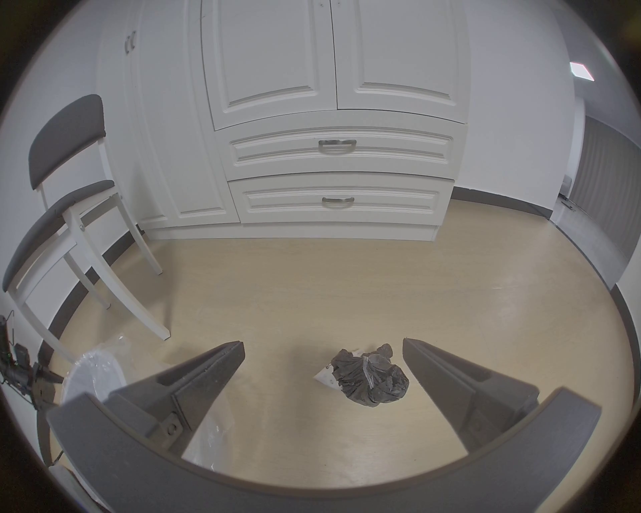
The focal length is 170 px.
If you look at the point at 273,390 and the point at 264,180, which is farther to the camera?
the point at 264,180

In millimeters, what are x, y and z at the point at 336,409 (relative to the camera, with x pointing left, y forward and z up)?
(-30, 259, -287)

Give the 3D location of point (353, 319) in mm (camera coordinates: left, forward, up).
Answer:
(-81, 412, -155)

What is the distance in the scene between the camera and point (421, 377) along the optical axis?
70mm

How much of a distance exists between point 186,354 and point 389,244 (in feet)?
2.428

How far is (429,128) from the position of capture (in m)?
0.373

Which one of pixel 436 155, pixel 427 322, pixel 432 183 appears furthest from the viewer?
pixel 432 183

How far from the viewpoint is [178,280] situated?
1.821 ft

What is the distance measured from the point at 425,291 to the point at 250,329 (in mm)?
494

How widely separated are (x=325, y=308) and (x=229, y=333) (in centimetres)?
26.2

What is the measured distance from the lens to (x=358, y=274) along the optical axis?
53.1 cm

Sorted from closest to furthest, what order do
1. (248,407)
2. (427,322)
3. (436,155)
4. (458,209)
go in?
(248,407) < (427,322) < (436,155) < (458,209)

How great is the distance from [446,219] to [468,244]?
0.227m

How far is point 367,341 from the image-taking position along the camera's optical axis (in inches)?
14.39

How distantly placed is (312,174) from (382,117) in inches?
10.53

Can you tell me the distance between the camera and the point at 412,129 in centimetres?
38.7

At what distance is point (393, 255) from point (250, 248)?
54.9 centimetres

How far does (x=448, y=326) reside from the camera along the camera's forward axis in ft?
1.188

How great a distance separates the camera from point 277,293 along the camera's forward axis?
493 mm

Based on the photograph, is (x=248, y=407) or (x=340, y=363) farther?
(x=248, y=407)

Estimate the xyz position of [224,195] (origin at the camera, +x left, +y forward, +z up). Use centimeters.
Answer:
(36.9, 59.6, 23.6)

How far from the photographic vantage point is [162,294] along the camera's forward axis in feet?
1.634

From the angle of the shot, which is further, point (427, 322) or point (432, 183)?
point (432, 183)
